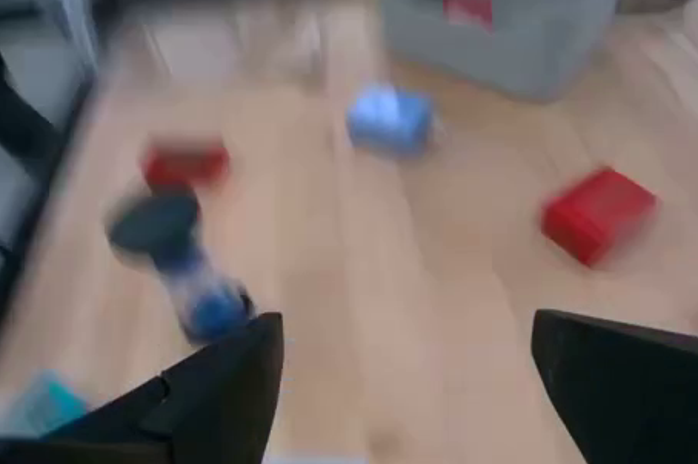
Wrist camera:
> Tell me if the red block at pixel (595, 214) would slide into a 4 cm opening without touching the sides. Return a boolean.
False
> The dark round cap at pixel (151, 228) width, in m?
0.044 m.
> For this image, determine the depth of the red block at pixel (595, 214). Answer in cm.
30.8 cm.
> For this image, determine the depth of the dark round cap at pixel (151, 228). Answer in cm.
24.4 cm.
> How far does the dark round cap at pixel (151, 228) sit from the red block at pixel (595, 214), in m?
0.255 m.
